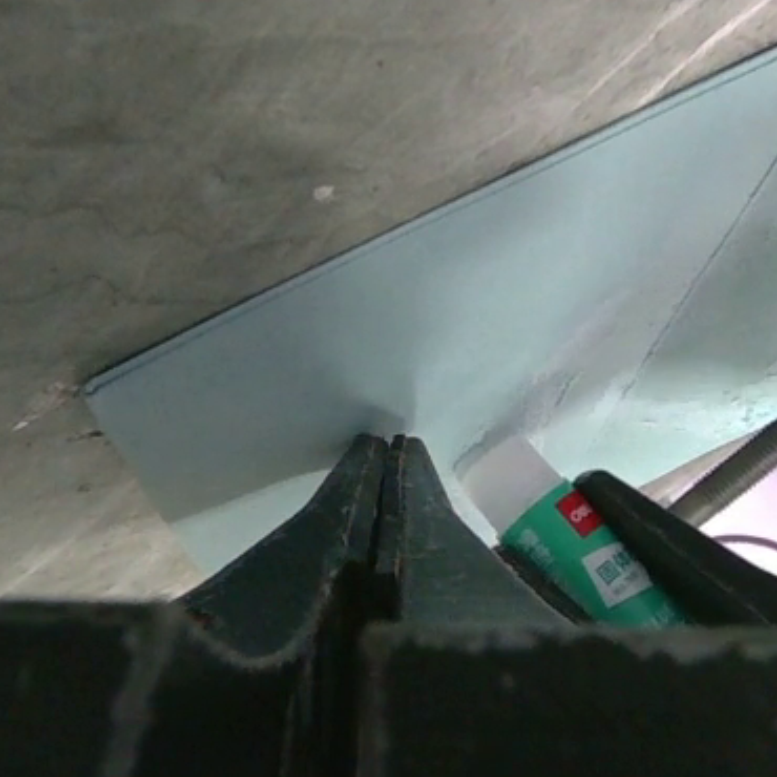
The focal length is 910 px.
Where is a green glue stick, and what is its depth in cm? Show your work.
Pixel: (549, 526)
Edges: (547, 573), (599, 521)
Apparent size = sqrt((599 - 547)^2 + (573 - 521)^2) = 74 px
Actual size: about 1.5 cm
Distance = focal length * actual size / apparent size = 910 * 1.5 / 74 = 18.4 cm
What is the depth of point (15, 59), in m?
0.054
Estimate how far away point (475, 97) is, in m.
0.086
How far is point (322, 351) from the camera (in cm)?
11.0
